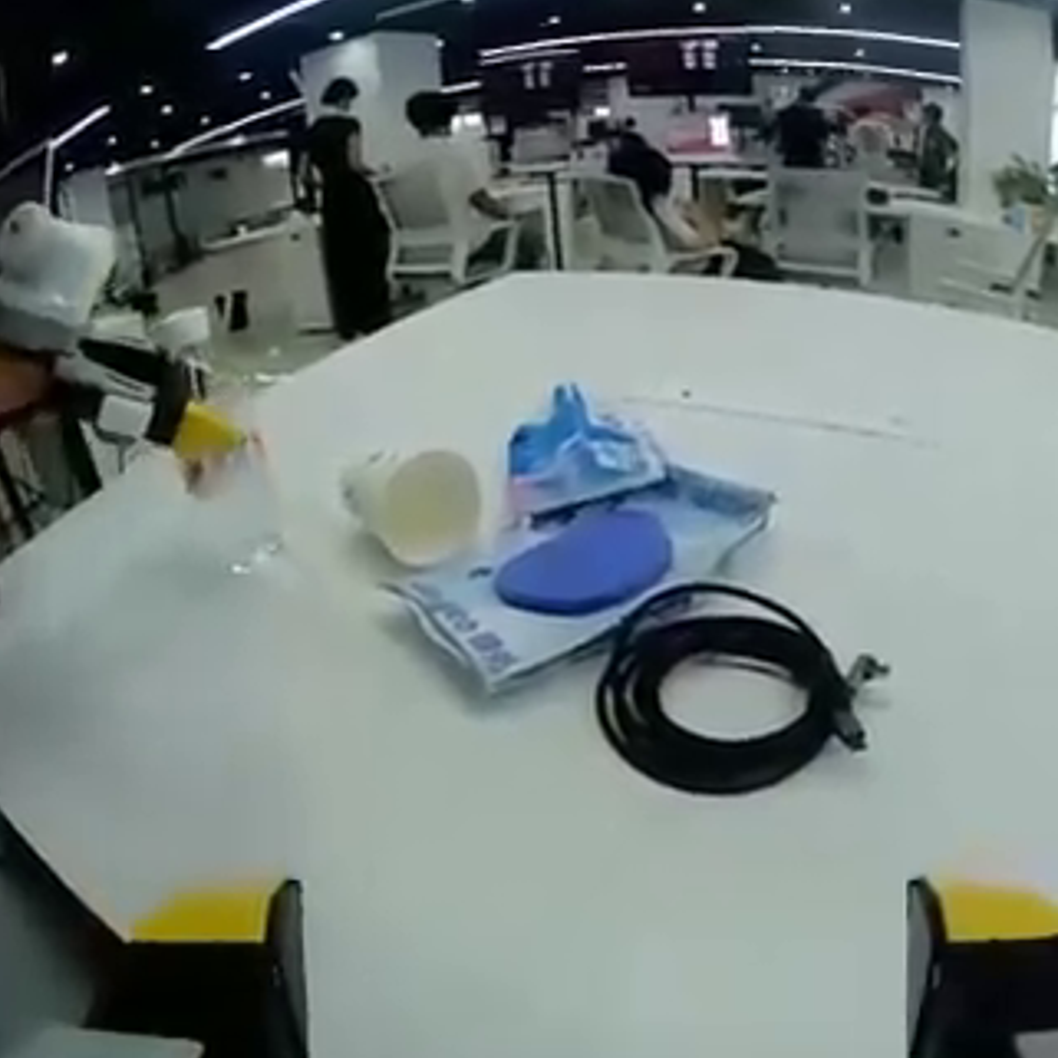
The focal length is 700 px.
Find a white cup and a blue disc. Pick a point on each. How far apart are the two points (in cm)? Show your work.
White cup: at (416, 502), depth ≈ 40.3 cm
Blue disc: at (608, 555), depth ≈ 39.2 cm
Offset across the image ≈ 11.8 cm
Depth offset = 40.3 − 39.2 = 1.1 cm
Total distance = √(offset across the image² + depth offset²) = √(11.8² + 1.1²) = 11.9 cm
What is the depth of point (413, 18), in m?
4.23
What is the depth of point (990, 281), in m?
2.46
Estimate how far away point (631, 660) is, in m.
0.33
